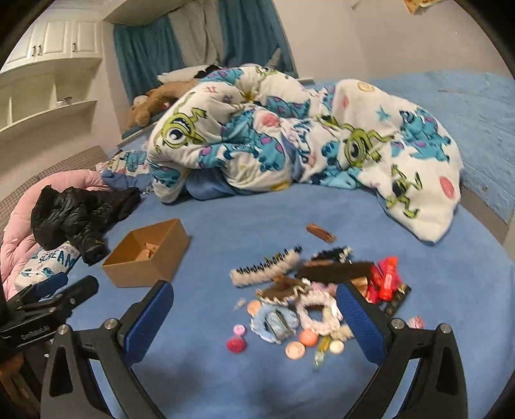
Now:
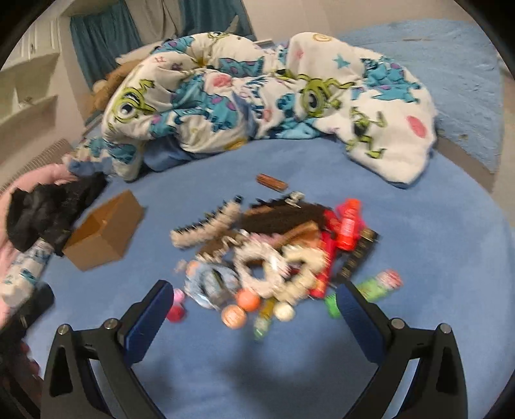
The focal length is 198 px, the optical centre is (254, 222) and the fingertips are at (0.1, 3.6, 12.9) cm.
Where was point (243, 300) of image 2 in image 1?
[304, 338]
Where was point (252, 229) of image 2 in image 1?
[312, 279]
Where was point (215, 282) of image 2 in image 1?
[280, 322]
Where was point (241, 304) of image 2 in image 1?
[302, 340]
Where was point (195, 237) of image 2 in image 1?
[255, 278]
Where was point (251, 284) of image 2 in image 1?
[313, 325]
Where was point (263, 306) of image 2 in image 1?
[320, 342]
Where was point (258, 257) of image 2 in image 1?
[320, 303]
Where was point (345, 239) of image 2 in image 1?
[385, 291]
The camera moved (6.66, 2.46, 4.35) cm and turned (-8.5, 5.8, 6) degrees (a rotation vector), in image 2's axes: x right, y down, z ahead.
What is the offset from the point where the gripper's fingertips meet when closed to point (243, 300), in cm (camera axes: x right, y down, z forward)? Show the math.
Match in image 1: (304, 338)
Lens distortion: too large to triangulate
Depth by eye ~ 19.4 cm
Right of the camera ~ -1.1 cm
Down from the camera ~ 8.1 cm
Offset = (right, down, depth) - fingertips = (-1.1, 8.1, 19.4) - (0.1, 3.6, 12.9) = (-1.2, 4.5, 6.5) cm
If I closed now, would that point be between the fingertips? no
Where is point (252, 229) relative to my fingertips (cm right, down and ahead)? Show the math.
Match in image 1: (312, 279)
Lens distortion: too large to triangulate
Depth by eye ~ 24.8 cm
Right of the camera = (x - centre x) * depth / focal length = (252 - 254) * 24.8 / 198 = -0.3 cm
Down from the camera = (y - centre y) * depth / focal length = (229 - 222) * 24.8 / 198 = 0.9 cm
Offset = (right, down, depth) - fingertips = (-0.3, 0.9, 24.8) - (0.1, 3.6, 12.9) = (-0.4, -2.7, 11.9) cm
If I closed now, would that point be between the fingertips? no
